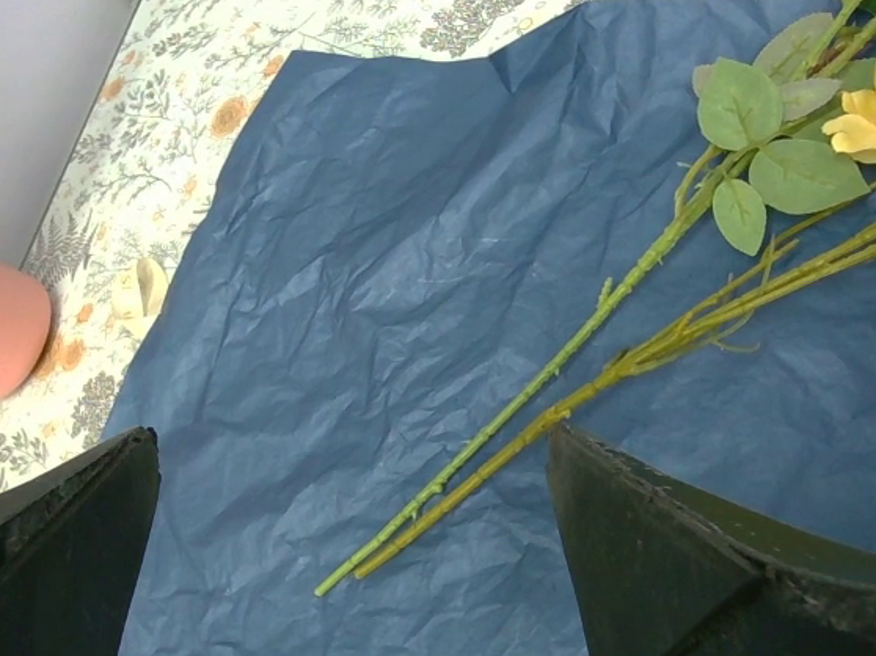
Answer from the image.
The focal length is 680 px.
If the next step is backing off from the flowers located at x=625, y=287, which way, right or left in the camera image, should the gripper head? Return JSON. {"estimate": "left"}
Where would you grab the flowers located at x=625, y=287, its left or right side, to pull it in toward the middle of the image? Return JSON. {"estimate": "left"}
